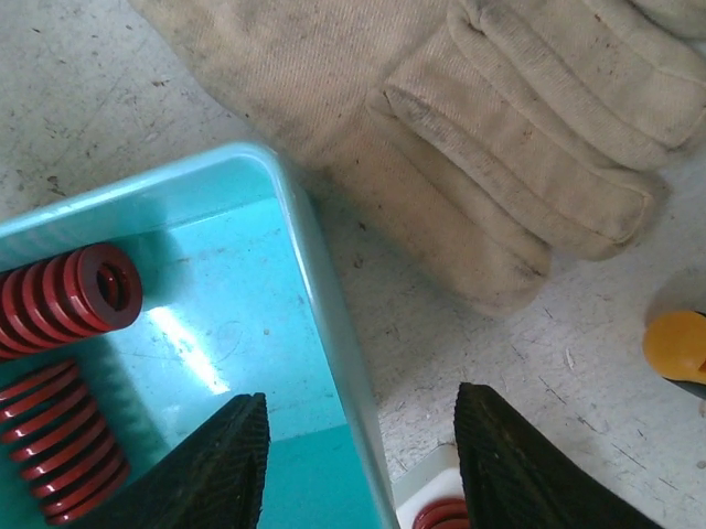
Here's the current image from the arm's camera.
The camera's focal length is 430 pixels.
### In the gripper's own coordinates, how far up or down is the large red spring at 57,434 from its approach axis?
4.5 cm down

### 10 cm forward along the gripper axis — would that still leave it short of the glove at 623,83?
no

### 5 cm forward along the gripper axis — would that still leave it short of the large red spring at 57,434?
no

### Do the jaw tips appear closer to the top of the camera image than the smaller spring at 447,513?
yes

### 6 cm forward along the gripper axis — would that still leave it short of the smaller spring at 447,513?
no

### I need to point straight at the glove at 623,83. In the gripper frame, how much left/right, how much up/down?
7.8 cm right; 6.4 cm up

